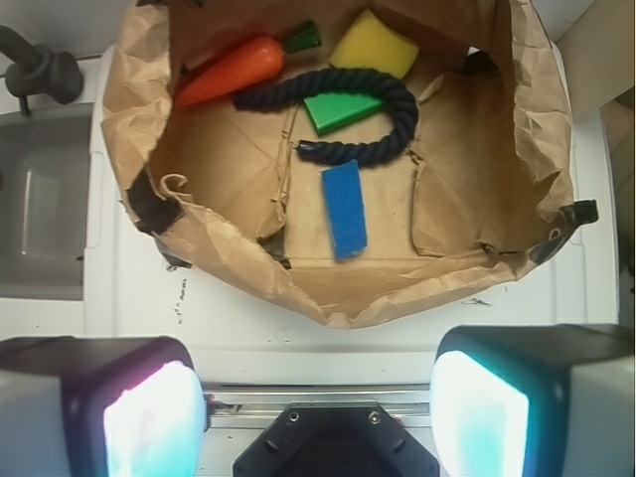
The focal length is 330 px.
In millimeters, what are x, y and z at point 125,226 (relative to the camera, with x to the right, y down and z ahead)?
(-149, -15, 272)

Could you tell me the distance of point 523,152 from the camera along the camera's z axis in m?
0.170

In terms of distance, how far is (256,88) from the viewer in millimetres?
265

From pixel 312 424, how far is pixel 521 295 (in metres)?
0.194

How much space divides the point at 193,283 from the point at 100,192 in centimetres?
11.5

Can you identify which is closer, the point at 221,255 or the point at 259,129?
the point at 221,255

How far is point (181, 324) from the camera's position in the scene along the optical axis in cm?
26.4

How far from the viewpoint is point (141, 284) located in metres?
0.268

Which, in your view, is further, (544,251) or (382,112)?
(382,112)

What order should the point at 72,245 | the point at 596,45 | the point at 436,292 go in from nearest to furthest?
the point at 436,292 → the point at 596,45 → the point at 72,245

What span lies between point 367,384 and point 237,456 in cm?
12.2

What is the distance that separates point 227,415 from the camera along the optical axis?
0.256 m

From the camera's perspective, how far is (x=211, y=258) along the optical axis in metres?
0.150

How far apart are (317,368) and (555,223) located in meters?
0.189

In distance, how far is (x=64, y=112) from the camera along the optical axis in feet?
0.985

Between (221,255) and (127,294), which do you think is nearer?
(221,255)

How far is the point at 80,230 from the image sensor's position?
0.292 meters

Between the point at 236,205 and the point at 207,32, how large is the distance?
129mm

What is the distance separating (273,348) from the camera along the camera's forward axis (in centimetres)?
26.0

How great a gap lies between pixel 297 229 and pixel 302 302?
0.455ft

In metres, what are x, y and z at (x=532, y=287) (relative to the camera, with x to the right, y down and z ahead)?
(0.187, 0.036, 0.256)

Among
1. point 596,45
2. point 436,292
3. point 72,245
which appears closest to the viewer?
point 436,292

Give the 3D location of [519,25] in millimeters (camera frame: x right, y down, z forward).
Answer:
(112, -113, 155)
